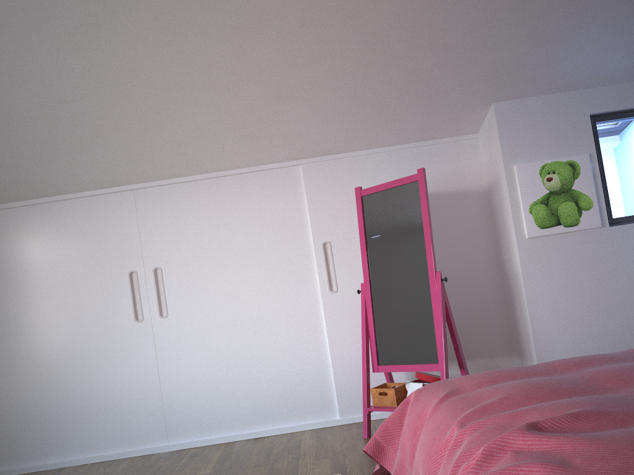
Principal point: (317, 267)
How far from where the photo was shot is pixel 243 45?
2.48 metres

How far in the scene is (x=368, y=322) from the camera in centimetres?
331

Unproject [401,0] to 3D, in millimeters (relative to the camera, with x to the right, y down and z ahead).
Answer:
(364, -1149, 2360)

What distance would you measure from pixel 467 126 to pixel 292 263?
1435mm

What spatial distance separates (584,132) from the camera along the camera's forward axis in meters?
3.29

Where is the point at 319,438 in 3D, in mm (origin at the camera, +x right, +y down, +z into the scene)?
(17, 1033, 3305)

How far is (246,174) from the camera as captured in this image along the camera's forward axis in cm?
366

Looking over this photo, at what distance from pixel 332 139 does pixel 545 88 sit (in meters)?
1.29

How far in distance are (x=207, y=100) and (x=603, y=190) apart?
7.82 feet

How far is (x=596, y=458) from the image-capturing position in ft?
3.69

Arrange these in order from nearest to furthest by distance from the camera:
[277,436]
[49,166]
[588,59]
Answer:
[588,59], [49,166], [277,436]

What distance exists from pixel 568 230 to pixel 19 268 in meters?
3.48

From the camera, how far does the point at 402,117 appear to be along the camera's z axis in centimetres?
330

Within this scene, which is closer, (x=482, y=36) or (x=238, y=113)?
(x=482, y=36)

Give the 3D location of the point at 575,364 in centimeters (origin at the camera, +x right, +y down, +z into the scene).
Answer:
(97, 36, 205)

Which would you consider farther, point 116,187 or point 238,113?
point 116,187

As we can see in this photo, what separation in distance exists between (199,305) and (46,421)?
1.25 metres

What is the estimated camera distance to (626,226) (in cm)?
326

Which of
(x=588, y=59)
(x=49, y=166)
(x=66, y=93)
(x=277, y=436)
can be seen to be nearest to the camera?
(x=66, y=93)

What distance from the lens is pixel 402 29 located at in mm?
2537

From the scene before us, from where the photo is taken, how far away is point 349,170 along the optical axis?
364cm

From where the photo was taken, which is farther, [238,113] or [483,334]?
[483,334]

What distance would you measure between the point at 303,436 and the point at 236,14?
2.40 metres
